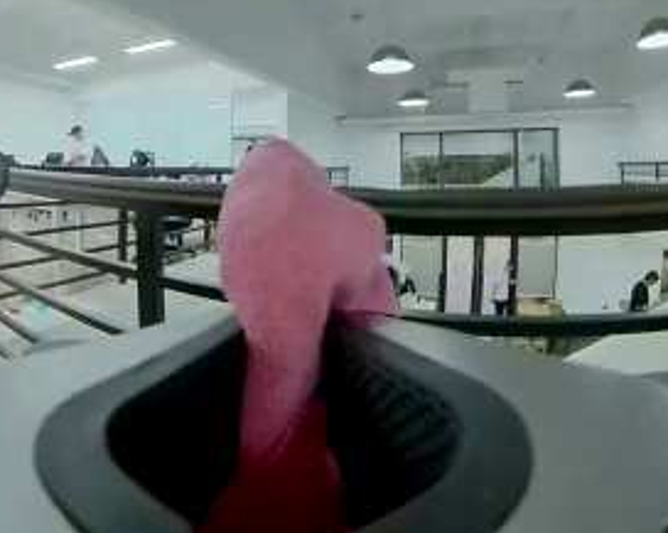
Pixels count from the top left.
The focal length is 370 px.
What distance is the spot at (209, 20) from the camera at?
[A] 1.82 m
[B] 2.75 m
B
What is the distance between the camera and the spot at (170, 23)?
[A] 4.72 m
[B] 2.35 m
B
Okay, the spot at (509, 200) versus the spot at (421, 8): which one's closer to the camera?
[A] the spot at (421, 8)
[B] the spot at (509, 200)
B
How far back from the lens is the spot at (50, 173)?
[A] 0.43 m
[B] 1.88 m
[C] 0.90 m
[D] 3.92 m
C
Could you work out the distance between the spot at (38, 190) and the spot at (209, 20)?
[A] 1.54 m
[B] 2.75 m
B
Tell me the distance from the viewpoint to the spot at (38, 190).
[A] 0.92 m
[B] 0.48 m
A
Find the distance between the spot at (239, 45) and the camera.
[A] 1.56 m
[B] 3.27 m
B
